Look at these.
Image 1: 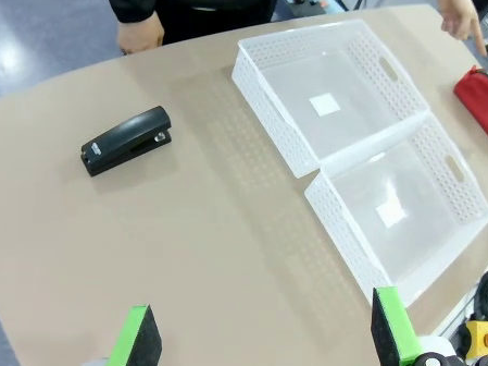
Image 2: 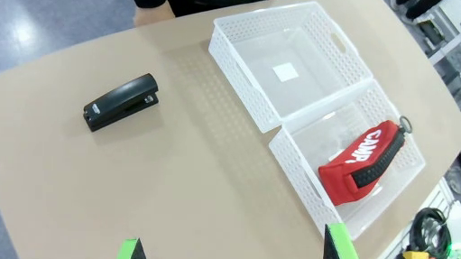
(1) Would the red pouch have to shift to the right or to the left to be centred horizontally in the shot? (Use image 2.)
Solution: left
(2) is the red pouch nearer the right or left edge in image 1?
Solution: right
